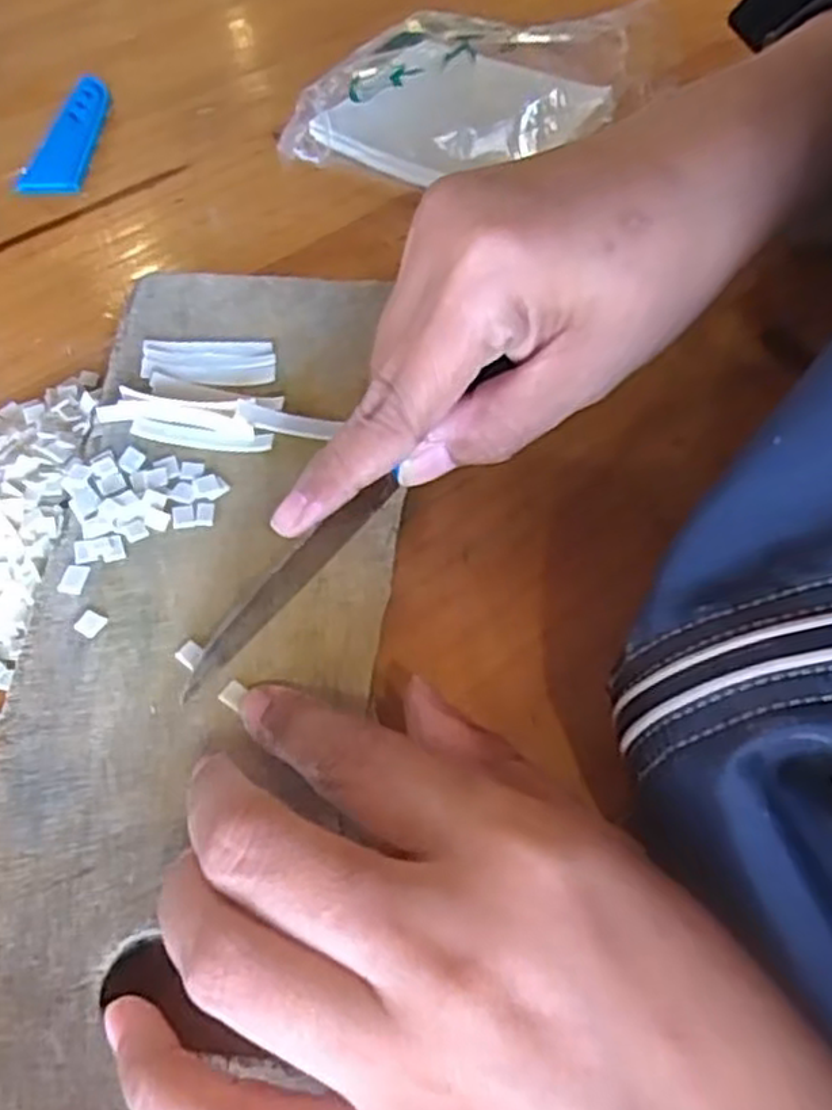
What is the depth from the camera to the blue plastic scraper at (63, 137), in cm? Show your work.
Opposite edges: (101, 79), (27, 196)
Physical size across the view ≈ 6.5 cm
Size in pixels = √((101 - 27)² + (196 - 79)²) = 138 px
Focal length ≈ 890 px
Distance from the camera = focal length · physical size / size in pixels = 890 · 6.5 / 138 = 41.9 cm
